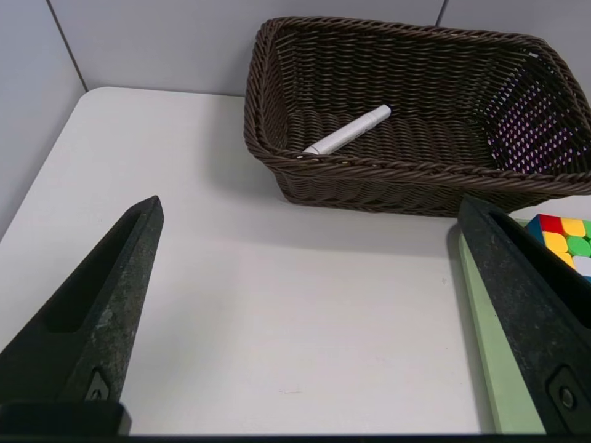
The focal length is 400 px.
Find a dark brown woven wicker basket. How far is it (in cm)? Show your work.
Location: (488, 134)
Opposite edges: (423, 214), (438, 27)
Apparent size = sqrt((438 - 423)^2 + (214 - 27)^2) = 188 px
Physical size: about 19.1 cm
Depth = focal length * physical size / apparent size = 400 * 19.1 / 188 = 40.6 cm
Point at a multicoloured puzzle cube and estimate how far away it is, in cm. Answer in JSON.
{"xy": [575, 239], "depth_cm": 32.0}
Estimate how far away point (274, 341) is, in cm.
32.4
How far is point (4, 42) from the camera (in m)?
0.362
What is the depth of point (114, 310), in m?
0.083
